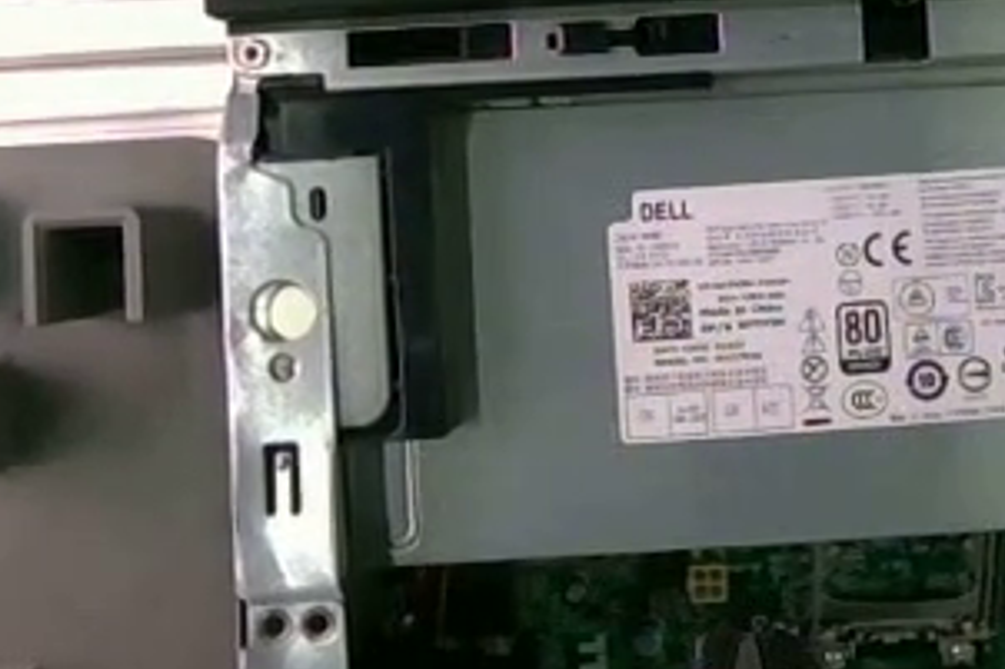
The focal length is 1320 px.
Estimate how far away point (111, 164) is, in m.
0.376
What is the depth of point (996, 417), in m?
0.224
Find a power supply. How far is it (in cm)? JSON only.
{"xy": [770, 314], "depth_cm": 22.4}
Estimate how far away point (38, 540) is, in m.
0.370
